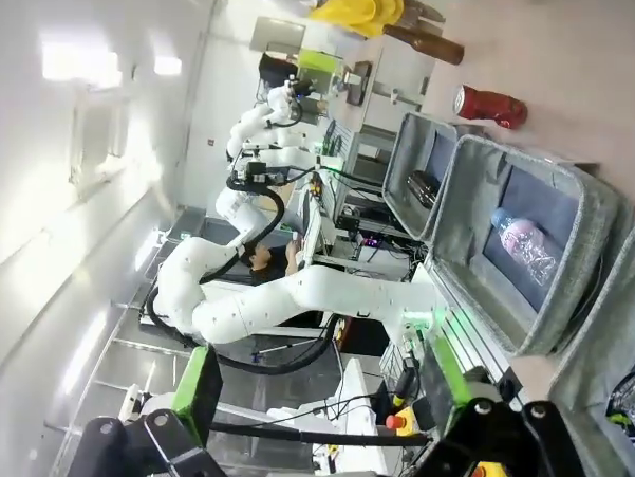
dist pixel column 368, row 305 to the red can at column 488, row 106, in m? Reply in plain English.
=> 0.62 m
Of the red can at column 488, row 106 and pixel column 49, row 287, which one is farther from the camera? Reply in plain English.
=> Looks like pixel column 49, row 287.
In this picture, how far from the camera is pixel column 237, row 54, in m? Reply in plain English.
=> Maybe 5.11 m.
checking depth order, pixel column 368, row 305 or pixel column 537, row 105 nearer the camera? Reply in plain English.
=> Pixel column 537, row 105 sits closer.
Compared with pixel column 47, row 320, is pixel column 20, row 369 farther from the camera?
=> nope
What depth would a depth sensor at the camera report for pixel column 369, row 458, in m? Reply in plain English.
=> I'd say 0.90 m.
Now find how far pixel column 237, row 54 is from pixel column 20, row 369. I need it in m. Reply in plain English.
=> ~4.88 m
